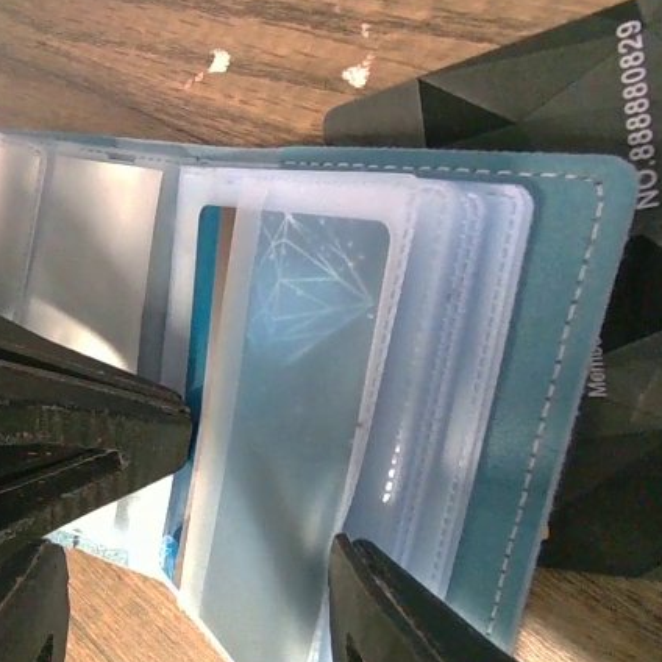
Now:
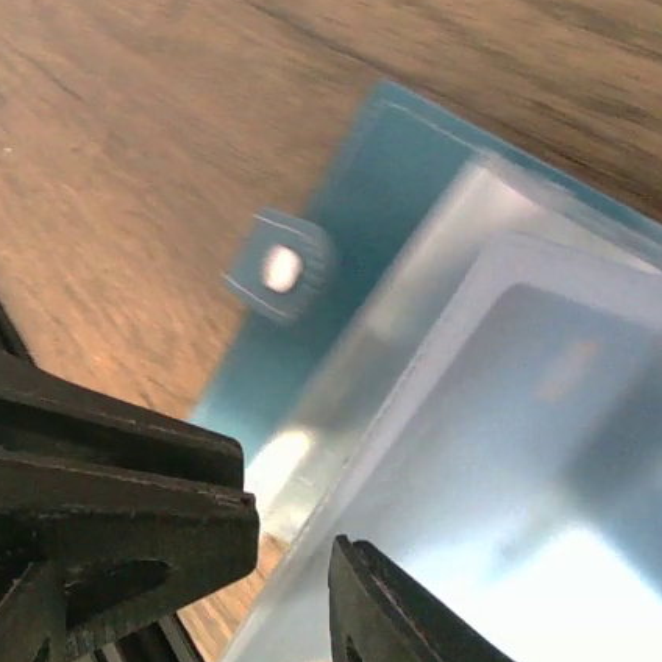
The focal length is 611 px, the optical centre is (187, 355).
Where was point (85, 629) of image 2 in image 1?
moved
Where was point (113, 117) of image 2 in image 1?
out of view
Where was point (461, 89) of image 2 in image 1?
[0, 44]
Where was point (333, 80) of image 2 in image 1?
out of view
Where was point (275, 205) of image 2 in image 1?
out of view
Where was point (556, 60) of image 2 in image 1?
[43, 8]
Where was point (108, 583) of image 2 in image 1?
moved
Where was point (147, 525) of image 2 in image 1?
moved
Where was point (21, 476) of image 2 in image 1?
on the gripper
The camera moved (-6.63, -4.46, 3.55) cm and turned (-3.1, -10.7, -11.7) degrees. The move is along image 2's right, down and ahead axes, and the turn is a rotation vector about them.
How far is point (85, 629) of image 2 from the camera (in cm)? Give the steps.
Match in image 1: it moved, so can't triangulate
Estimated depth ≈ 9.6 cm
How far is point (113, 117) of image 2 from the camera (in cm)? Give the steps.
Match in image 1: out of view, so can't triangulate
Estimated depth ≈ 25.9 cm
